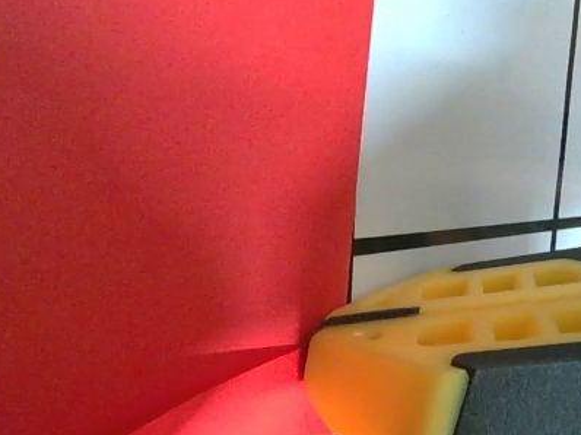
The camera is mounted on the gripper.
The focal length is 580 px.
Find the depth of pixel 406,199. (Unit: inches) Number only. 5.5
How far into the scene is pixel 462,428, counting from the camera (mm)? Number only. 90
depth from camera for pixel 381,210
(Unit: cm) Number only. 13.4
